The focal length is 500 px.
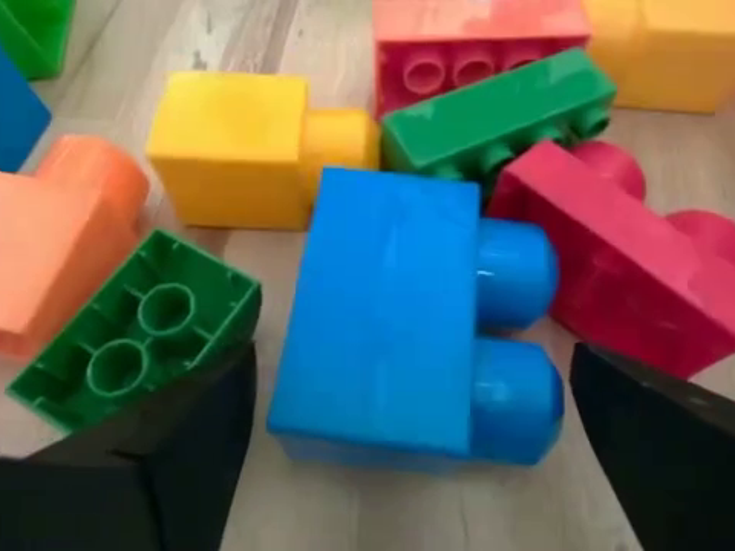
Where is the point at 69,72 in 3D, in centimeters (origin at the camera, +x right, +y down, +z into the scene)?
(-10.7, -7.3, 17.8)

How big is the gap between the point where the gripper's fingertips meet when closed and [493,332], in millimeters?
27

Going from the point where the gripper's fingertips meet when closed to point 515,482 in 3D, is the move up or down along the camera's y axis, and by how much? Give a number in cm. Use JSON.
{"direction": "down", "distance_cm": 2.8}

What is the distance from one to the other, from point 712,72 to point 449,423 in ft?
0.488

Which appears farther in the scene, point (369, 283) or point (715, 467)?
point (369, 283)

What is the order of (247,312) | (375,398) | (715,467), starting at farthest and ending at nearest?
1. (247,312)
2. (375,398)
3. (715,467)

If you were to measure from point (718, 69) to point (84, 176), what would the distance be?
188 millimetres

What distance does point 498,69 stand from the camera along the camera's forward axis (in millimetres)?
149

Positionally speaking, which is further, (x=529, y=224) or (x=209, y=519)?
(x=529, y=224)

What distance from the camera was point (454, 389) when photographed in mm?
91

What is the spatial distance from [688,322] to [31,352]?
139 mm

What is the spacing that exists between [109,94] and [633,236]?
17.1 cm

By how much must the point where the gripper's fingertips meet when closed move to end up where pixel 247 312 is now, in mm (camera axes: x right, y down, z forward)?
(-38, -11, 3)

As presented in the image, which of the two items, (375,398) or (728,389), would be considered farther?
(728,389)

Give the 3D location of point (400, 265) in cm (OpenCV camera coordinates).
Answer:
(0.7, -0.2, 10.3)

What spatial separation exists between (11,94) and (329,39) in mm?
107

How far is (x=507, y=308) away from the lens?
0.109 m

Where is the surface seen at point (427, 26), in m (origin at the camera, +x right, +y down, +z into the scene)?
(0.017, -0.072, 0.143)

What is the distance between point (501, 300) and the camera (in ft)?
0.354

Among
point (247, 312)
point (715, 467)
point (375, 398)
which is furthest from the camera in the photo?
point (247, 312)

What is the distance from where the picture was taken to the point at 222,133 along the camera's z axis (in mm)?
121

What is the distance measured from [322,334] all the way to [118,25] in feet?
0.556

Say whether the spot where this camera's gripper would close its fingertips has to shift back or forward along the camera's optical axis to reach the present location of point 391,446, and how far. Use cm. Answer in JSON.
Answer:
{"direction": "back", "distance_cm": 2.3}

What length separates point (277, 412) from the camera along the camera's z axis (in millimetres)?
87

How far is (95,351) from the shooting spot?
11.1 centimetres

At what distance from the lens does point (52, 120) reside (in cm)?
16.7

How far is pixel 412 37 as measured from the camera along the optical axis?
0.141 m
